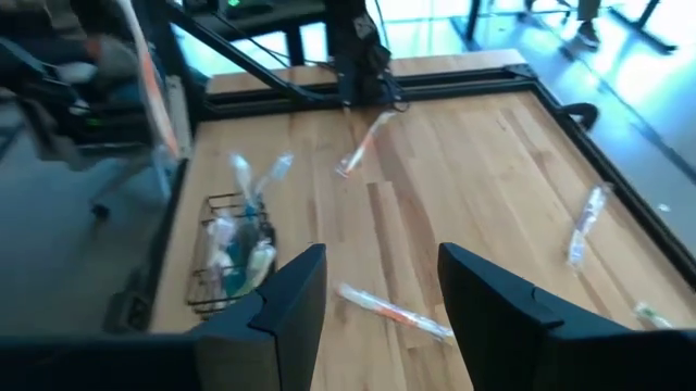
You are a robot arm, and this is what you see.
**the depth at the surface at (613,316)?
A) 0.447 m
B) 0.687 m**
A) 0.447 m

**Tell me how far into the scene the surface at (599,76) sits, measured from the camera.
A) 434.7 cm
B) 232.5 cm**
B) 232.5 cm

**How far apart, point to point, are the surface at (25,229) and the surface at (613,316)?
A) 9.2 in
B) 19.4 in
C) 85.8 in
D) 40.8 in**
C) 85.8 in

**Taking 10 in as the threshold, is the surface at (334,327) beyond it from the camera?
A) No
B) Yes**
B) Yes

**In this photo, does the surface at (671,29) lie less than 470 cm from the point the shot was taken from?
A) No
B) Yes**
B) Yes

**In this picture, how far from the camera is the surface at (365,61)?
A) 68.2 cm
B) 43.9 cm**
A) 68.2 cm

